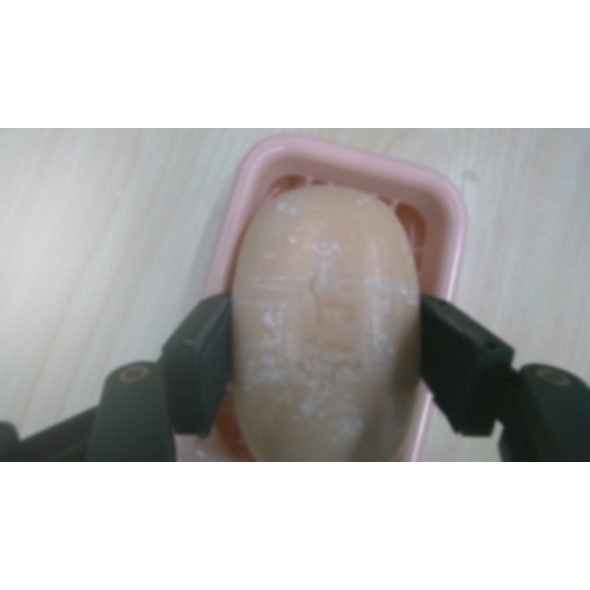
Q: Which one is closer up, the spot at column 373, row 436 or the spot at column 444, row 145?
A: spot at column 373, row 436
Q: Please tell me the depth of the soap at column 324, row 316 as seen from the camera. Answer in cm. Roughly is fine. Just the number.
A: 8
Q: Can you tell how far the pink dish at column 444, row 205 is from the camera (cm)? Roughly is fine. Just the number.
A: 11
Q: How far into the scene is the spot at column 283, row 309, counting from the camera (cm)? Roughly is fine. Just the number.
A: 8
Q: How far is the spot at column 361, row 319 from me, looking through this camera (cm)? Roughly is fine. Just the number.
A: 8
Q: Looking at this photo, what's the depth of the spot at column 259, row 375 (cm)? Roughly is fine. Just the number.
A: 8
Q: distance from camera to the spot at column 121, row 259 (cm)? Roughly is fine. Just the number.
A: 13
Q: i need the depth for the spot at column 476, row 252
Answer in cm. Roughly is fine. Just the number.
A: 14
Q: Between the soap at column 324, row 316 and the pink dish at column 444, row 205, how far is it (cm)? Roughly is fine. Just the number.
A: 7
